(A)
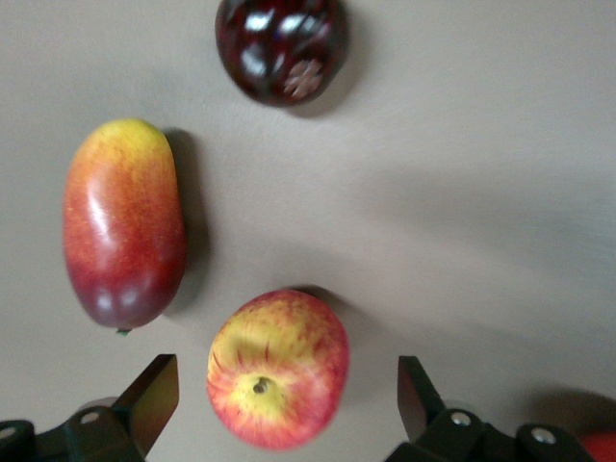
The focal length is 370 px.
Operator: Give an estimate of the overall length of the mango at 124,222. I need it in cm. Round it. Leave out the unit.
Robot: 11
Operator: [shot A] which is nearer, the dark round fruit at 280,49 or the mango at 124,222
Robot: dark round fruit
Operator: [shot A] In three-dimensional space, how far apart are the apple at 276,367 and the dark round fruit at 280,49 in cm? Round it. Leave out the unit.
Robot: 14
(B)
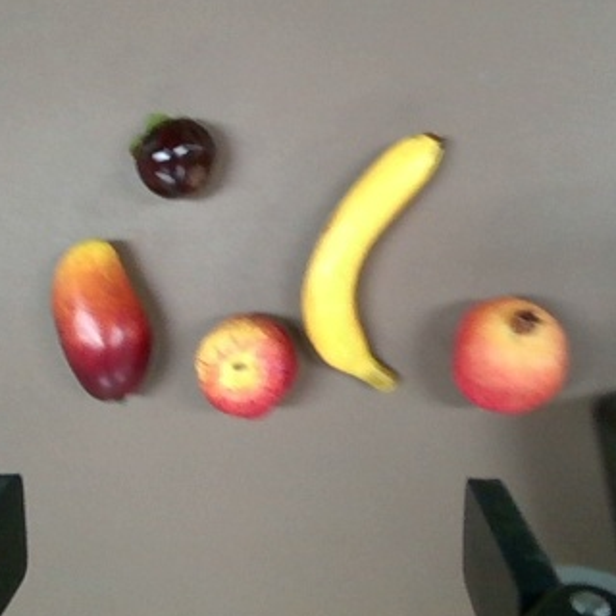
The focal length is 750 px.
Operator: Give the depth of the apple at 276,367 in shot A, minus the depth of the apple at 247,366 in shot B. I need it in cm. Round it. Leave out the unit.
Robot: -35
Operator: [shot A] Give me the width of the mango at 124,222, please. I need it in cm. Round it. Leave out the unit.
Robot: 6
